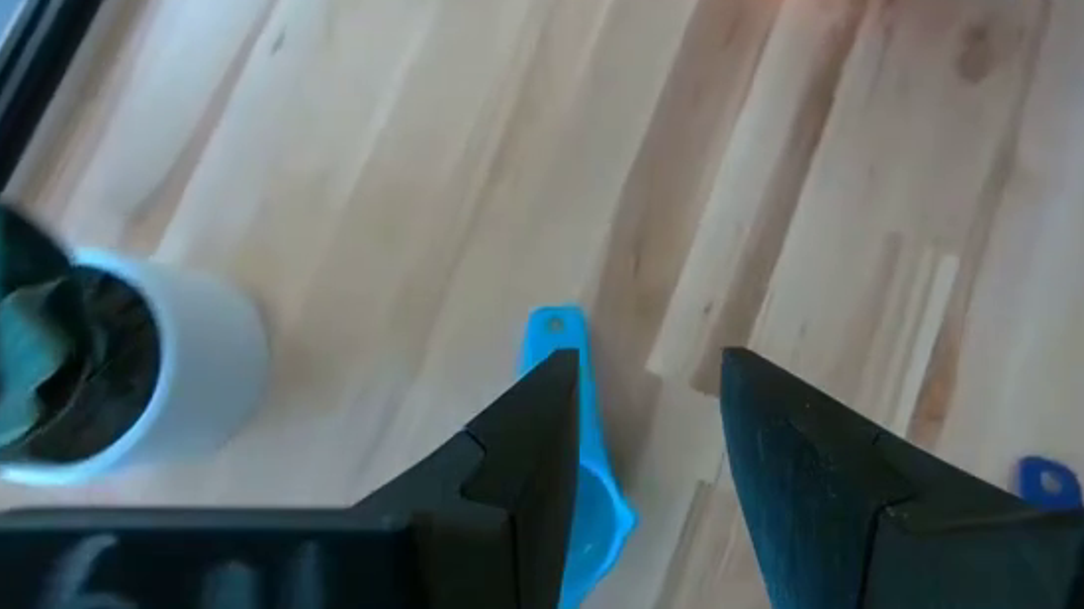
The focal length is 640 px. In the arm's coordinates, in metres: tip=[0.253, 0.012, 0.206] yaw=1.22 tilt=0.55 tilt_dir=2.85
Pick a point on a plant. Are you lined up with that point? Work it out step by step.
Plant: pixel (30, 345)
Spot straight below the gripper: (637, 390)
Error right in the picture ≈ -0.194 m
Error up in the picture ≈ 0.013 m
Picture right, in the arm's axes = (cos(yaw), sin(yaw)) = (cos(1.22), sin(1.22)) = (0.344, 0.939)
Picture up, in the arm's axes = (-sin(yaw), cos(yaw)) = (-0.939, 0.344)
Move = error right × picture right + error up × picture up = -0.194 × (0.344, 0.939) + 0.013 × (-0.939, 0.344) = (-0.079, -0.178) m
Target = tip + move = (0.253, 0.012) + (-0.079, -0.178) = (0.174, -0.166) m
Length of the move = √((-0.079)² + (-0.178)²) = 0.195 m
Lined up (within 0.02 m)? 0.195 ≥ 0.02, so no
